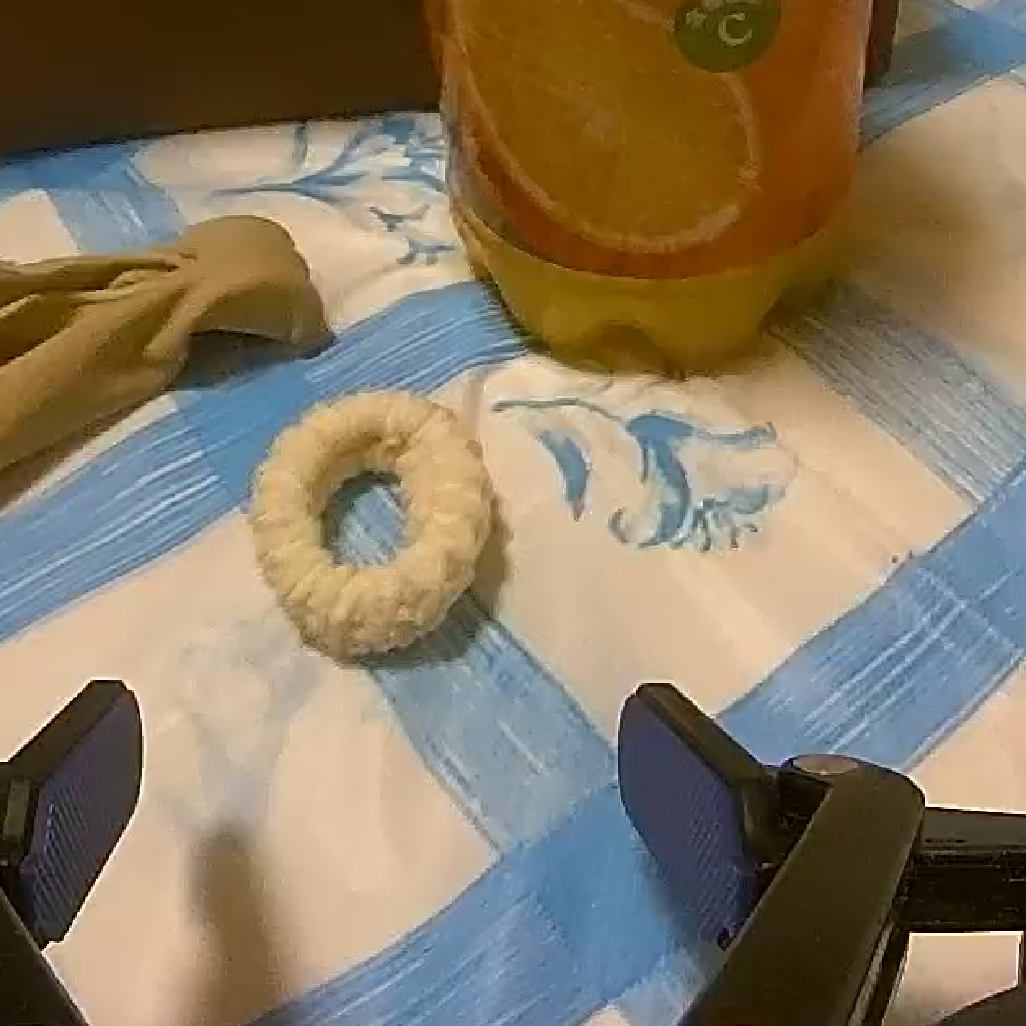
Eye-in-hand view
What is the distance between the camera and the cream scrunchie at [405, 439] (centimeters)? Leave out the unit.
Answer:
21.9
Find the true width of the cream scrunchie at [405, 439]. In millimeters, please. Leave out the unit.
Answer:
43
